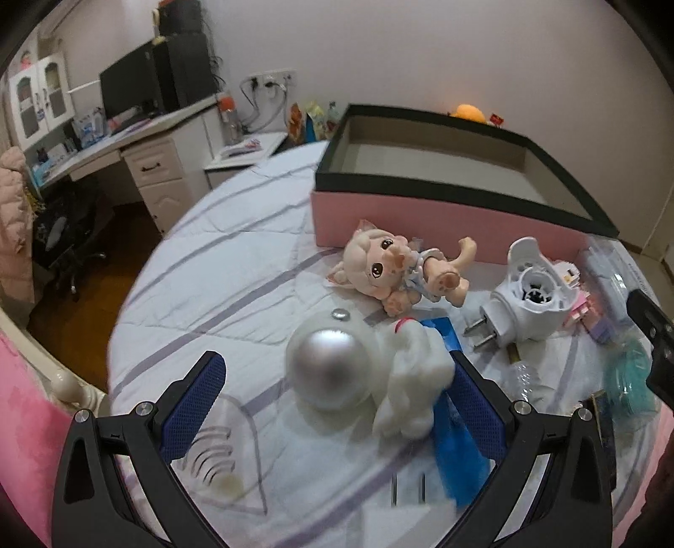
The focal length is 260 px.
How far does the spot at 538,394 lie from the point of view of this shot in cm? No need to be exact. Digits only.
Answer: 9
Is the spot at 502,403 nearer to the camera than the spot at 178,467, or the other way round?
Answer: spot at 502,403
What is the Euclidean distance between the spot at 178,467 and the spot at 538,394 in cm? No need to be exact. Digits only.
Answer: 19
